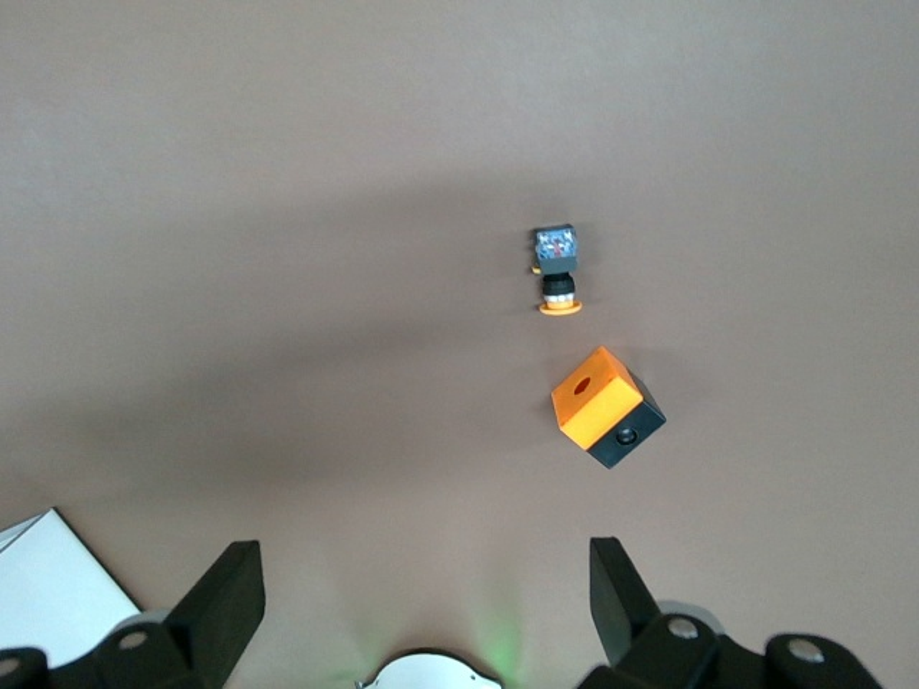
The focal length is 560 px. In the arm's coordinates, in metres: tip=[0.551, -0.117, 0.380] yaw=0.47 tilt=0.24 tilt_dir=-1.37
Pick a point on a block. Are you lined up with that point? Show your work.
Block: pixel (606, 406)
Where the gripper would land: (473, 270)
Offset right in the picture ≈ 0.118 m
Offset up in the picture ≈ -0.105 m
Picture right, in the arm's axes = (cos(yaw), sin(yaw)) = (cos(0.47), sin(0.47)) = (0.892, 0.453)
Picture up, in the arm's axes = (-sin(yaw), cos(yaw)) = (-0.453, 0.892)
Move = offset right × picture right + offset up × picture up = 0.118 × (0.892, 0.453) + (-0.105) × (-0.453, 0.892) = (0.153, -0.040) m
Goal = tip + move = (0.551, -0.117) + (0.153, -0.040) = (0.704, -0.157) m
Distance to move = √(0.153² + (-0.040)²) = 0.158 m
Lined up (within 0.02 m)? 0.158 ≥ 0.02, so no
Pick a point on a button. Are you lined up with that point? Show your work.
Button: pixel (626, 435)
Where the gripper would land: (473, 270)
Offset right in the picture ≈ 0.139 m
Offset up in the picture ≈ -0.135 m
Picture right, in the arm's axes = (cos(yaw), sin(yaw)) = (cos(0.47), sin(0.47)) = (0.892, 0.453)
Picture up, in the arm's axes = (-sin(yaw), cos(yaw)) = (-0.453, 0.892)
Move = offset right × picture right + offset up × picture up = 0.139 × (0.892, 0.453) + (-0.135) × (-0.453, 0.892) = (0.185, -0.057) m
Goal = tip + move = (0.551, -0.117) + (0.185, -0.057) = (0.736, -0.174) m
Distance to move = √(0.185² + (-0.057)²) = 0.194 m
Lined up (within 0.02 m)? 0.194 ≥ 0.02, so no
